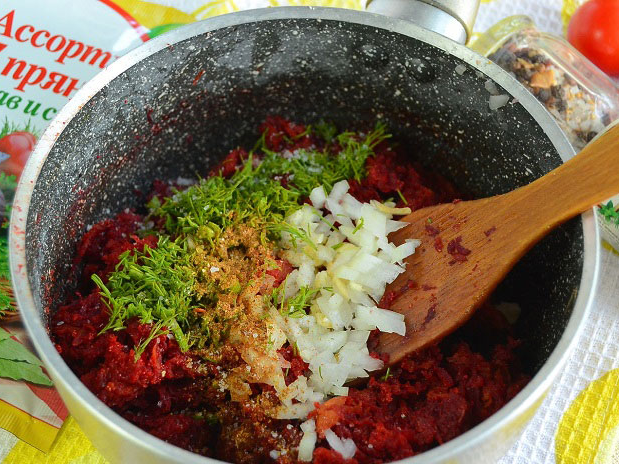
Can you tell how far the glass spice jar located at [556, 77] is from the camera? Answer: Around 38.4 centimetres
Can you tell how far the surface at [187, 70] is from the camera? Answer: Around 32.9 centimetres
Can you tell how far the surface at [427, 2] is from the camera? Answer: Around 33.1 centimetres
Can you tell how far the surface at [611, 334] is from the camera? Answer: Around 34.0 centimetres
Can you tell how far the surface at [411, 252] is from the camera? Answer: Around 31.7 centimetres
